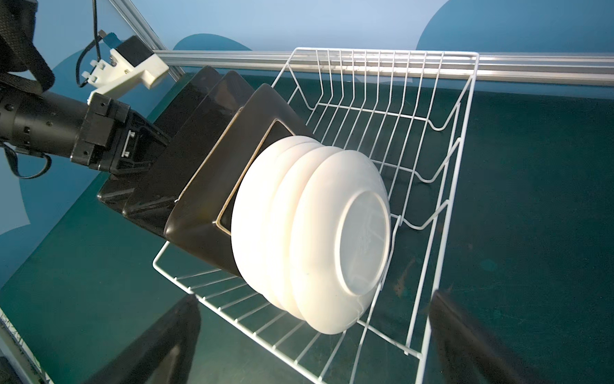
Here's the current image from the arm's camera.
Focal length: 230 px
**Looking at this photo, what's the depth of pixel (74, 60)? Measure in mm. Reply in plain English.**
The depth is 586 millimetres.

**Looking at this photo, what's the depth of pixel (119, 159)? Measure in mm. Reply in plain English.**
The depth is 252 millimetres.

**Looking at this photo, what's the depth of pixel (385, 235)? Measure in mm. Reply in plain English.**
The depth is 310 millimetres.

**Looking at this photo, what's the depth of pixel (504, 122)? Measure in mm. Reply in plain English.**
The depth is 395 millimetres.

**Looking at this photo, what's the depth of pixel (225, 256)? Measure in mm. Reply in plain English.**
The depth is 258 millimetres.

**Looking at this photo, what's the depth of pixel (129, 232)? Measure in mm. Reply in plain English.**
The depth is 522 millimetres.

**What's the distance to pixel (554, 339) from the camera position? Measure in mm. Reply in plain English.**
Looks like 276 millimetres.

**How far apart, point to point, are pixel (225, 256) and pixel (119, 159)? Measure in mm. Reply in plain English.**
I get 151 millimetres.

